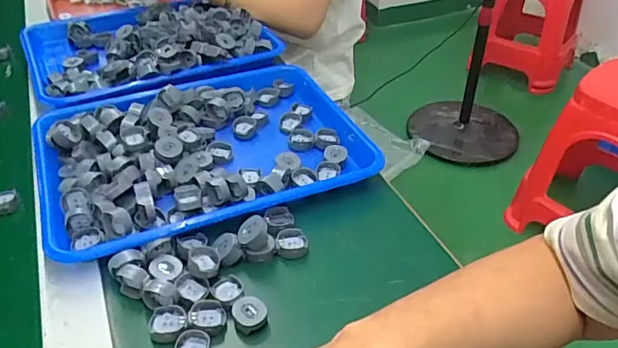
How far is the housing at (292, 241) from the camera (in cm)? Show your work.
Edge pixels: (275, 243), (308, 243)
True size ≈ 3.0 cm
Apparent size = 308 - 275 = 33 px
Focal length ≈ 510 px
Depth = focal length · true size / apparent size = 510 · 3.0 / 33 = 46.4 cm
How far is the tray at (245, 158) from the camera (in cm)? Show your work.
Edge pixels: (43, 249), (380, 150)
True size ≈ 38.7 cm
Apparent size = √((380 - 43)² + (249 - 150)²) = 351 px
Depth = focal length · true size / apparent size = 510 · 38.7 / 351 = 56.2 cm
